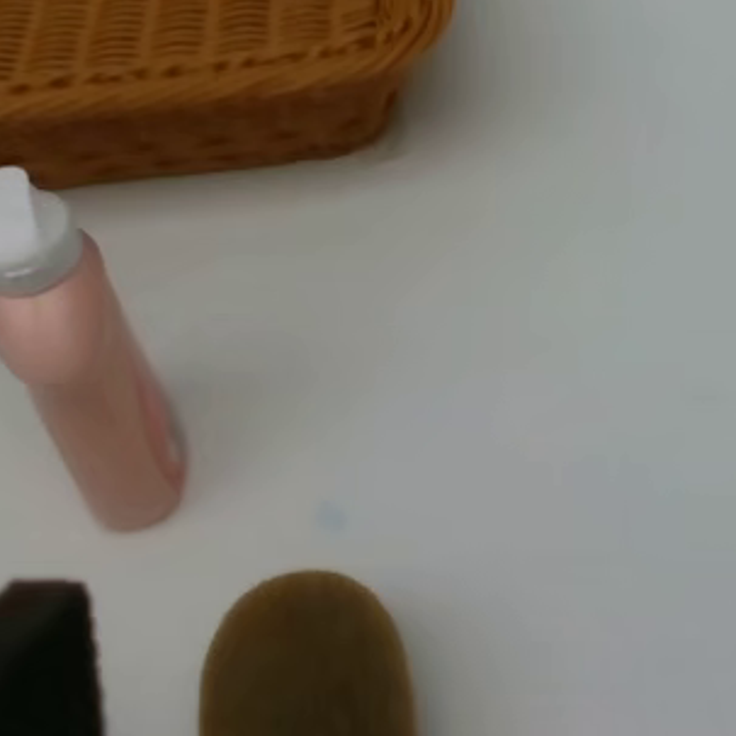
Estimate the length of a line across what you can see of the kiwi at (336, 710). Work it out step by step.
Physical size ≈ 5.4 cm
Edges: (200, 710), (416, 710)
Size in pixels = 416 - 200 = 216 px
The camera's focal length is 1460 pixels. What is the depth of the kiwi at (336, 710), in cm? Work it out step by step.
Distance = focal length * physical size / size in pixels = 1460 * 5.4 / 216 = 36.5 cm
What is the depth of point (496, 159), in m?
0.537
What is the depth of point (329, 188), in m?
0.534
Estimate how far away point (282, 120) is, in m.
0.511
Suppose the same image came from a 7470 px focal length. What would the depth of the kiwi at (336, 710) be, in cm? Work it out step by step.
Distance = focal length * physical size / size in pixels = 7470 * 5.4 / 216 = 186.8 cm
